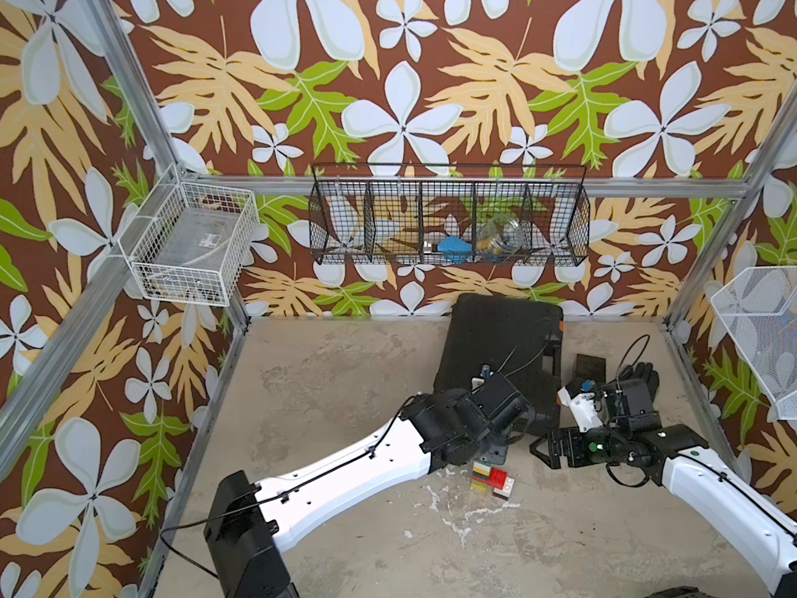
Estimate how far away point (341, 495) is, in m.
0.452
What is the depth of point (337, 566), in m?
0.835
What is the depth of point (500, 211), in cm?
97.4
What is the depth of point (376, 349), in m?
1.169
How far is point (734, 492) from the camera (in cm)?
51.1
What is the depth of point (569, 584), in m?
0.817
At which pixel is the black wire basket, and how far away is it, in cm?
(396, 213), 97.5 cm
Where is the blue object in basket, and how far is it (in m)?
(452, 246), 0.959 m
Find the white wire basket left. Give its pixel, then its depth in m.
(185, 241), 0.869 m
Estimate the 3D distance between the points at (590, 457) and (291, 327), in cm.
86.1
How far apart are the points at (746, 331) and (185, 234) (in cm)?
116.3
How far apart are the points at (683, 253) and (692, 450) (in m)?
0.707
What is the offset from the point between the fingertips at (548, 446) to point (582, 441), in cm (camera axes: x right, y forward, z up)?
3.2, -10.0, 2.6
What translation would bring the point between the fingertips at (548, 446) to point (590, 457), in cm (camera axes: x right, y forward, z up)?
4.3, -10.7, 0.1
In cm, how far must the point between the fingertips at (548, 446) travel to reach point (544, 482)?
13.2
